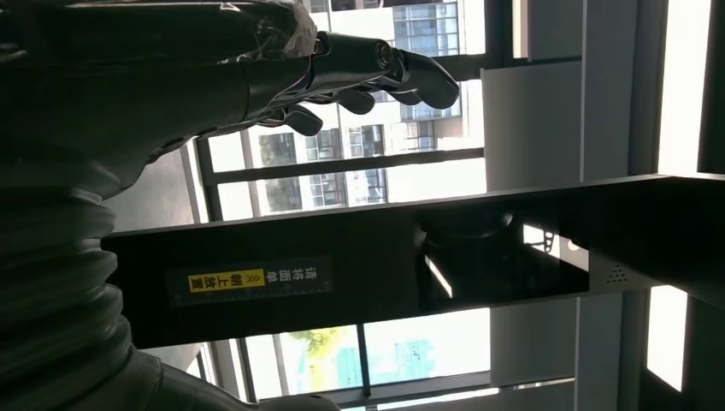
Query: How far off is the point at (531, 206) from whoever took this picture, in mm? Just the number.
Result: 418
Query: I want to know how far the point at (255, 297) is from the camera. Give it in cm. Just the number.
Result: 41.7
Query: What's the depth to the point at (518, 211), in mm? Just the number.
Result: 418
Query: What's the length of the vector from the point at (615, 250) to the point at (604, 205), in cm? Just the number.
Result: 5.6
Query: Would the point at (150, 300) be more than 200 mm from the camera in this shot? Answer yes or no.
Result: Yes.
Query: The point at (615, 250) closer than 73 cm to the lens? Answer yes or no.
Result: Yes.
